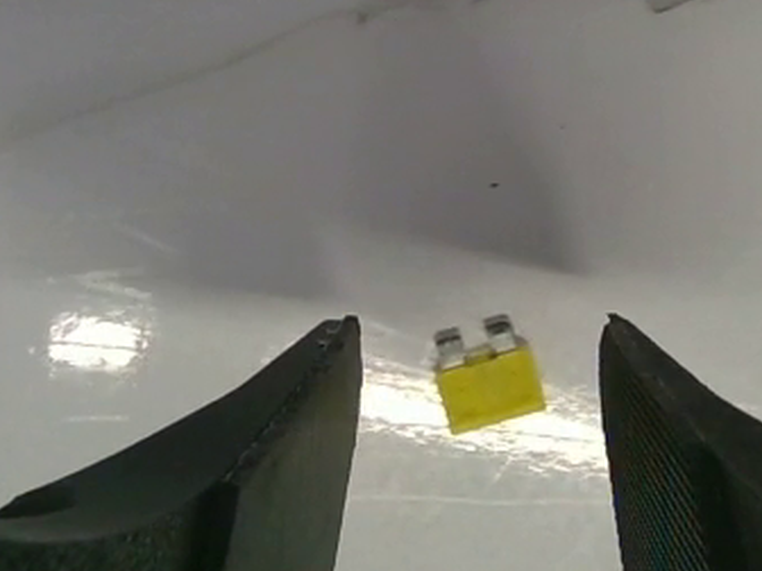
how far sideways is the yellow fuse seen at (x=486, y=379) from the tool tip
Measure in centimeters.
Roughly 0.8 centimeters to the right.

